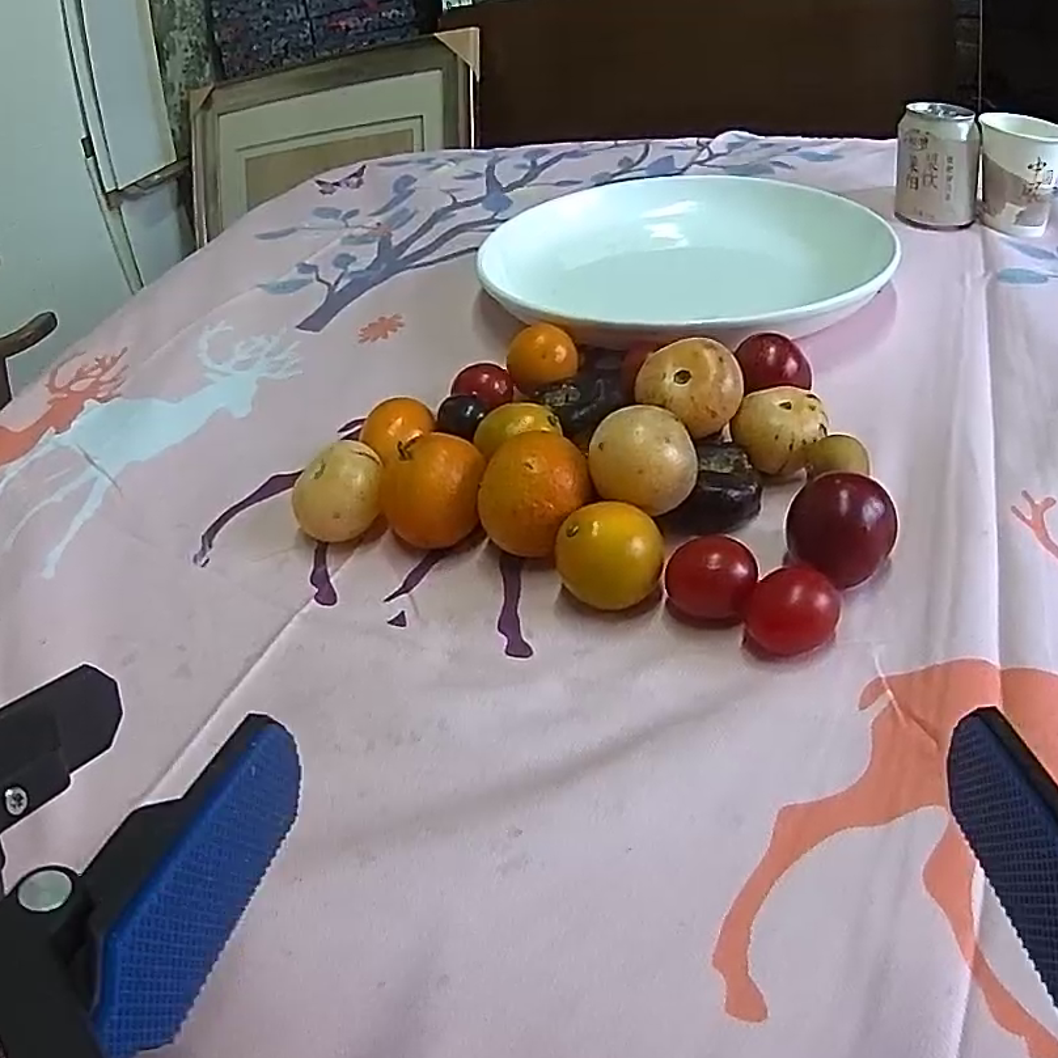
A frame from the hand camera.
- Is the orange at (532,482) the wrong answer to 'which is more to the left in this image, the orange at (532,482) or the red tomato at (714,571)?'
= no
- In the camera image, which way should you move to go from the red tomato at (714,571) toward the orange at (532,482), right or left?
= left
